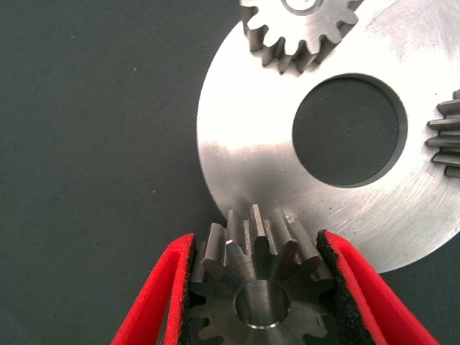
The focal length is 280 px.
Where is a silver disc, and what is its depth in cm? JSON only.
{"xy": [244, 165], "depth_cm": 12.7}
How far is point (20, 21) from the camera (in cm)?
13.0
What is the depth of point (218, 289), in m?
0.08
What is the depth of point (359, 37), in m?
0.12
